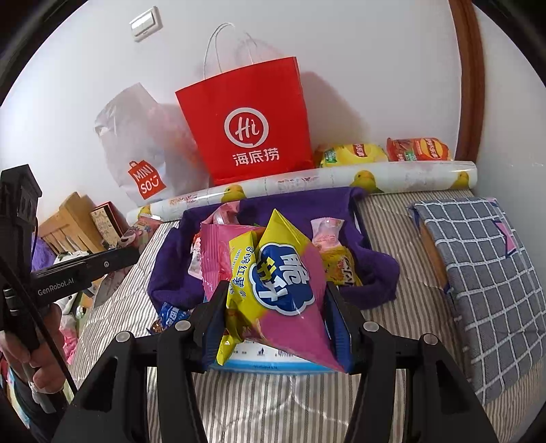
| closer to viewer pixel (x=308, y=104) vs pixel (x=282, y=360) | Pixel (x=282, y=360) |
| closer to viewer pixel (x=312, y=273) vs pixel (x=356, y=75) | Pixel (x=312, y=273) |
| closer to viewer pixel (x=221, y=63) vs pixel (x=273, y=388) | Pixel (x=273, y=388) |
| point-to-point distance pixel (x=435, y=230)–pixel (x=356, y=75) | 37.5 centimetres |
| distance from pixel (x=282, y=360) to pixel (x=221, y=63) | 55.5 centimetres |
| pixel (x=435, y=230) observed depth | 24.5 centimetres |
